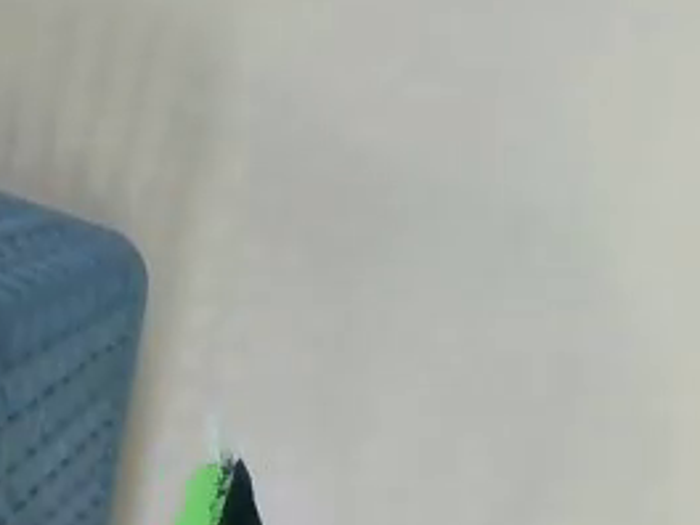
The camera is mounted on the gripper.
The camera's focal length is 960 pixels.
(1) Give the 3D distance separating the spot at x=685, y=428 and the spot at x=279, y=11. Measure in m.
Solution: It comes to 0.206 meters.
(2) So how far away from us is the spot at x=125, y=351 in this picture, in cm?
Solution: About 34.9 centimeters.
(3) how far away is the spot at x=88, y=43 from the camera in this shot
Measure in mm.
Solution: 343 millimeters, roughly.
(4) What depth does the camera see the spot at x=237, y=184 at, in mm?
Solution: The spot at x=237, y=184 sits about 342 millimeters away.
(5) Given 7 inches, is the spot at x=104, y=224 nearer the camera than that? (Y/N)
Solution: N
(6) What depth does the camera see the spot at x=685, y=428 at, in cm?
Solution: The camera is 32.7 centimeters from the spot at x=685, y=428.
